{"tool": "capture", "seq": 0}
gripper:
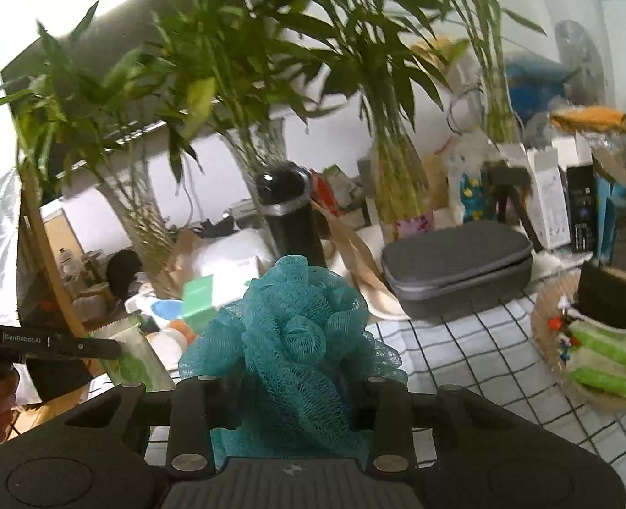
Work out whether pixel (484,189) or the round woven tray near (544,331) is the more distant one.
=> pixel (484,189)
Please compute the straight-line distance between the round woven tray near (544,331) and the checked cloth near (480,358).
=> roughly 93 mm
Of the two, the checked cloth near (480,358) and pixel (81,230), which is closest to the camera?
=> the checked cloth near (480,358)
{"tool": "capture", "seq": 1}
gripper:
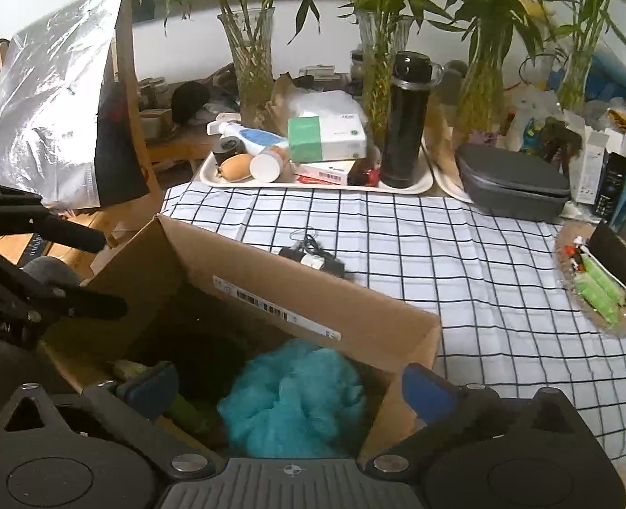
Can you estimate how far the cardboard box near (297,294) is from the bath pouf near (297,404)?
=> roughly 84 mm
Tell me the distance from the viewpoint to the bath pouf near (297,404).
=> roughly 233 mm
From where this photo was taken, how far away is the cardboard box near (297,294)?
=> roughly 266 mm
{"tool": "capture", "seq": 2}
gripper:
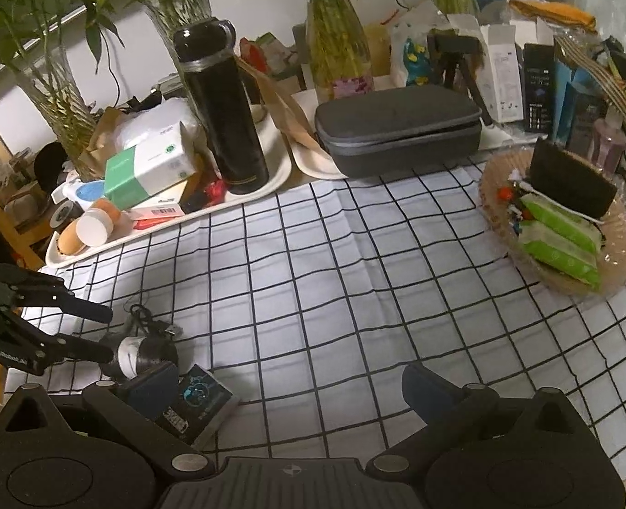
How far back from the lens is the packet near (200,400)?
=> roughly 255 mm
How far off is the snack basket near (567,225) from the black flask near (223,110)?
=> roughly 406 mm
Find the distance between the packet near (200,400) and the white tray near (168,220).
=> roughly 278 mm
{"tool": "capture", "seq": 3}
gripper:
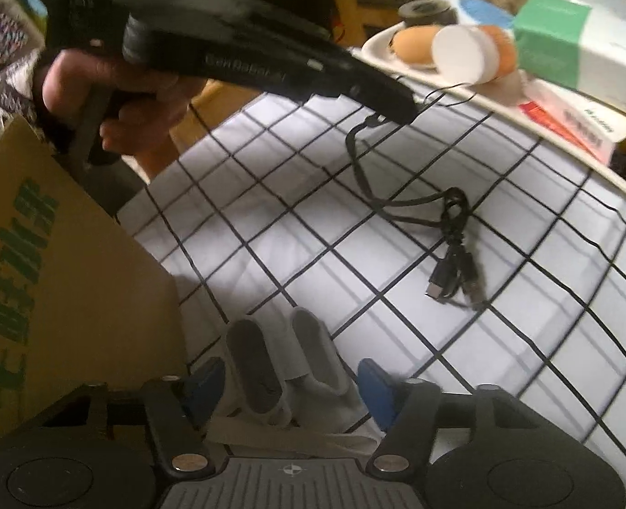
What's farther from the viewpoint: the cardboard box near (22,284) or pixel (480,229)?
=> pixel (480,229)
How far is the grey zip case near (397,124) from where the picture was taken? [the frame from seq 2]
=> roughly 376 mm
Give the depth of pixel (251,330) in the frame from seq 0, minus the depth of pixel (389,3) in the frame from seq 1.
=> -350 mm
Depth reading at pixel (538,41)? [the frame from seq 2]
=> roughly 340 mm
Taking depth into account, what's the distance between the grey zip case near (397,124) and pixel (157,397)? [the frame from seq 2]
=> roughly 374 mm
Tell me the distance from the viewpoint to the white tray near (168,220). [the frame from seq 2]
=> roughly 448 mm
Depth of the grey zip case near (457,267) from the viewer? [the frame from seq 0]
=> roughly 408 mm
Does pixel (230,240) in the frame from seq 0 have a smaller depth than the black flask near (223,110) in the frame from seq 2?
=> no
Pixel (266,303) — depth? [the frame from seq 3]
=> roughly 209 mm
